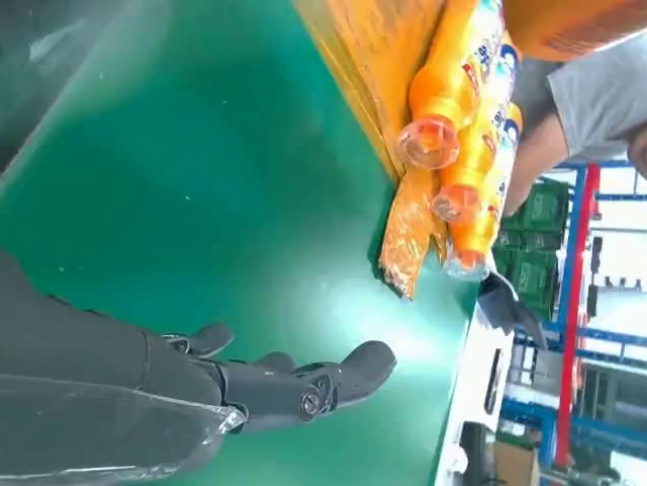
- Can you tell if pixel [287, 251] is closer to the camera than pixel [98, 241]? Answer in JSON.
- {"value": false}
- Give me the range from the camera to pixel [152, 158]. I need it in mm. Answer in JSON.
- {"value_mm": 233}
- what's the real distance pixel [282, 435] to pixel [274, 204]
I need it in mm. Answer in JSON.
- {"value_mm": 196}
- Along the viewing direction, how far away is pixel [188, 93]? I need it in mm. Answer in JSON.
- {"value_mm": 252}
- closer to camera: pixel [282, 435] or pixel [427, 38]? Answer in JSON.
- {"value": "pixel [282, 435]"}
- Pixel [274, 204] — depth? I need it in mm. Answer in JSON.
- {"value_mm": 329}
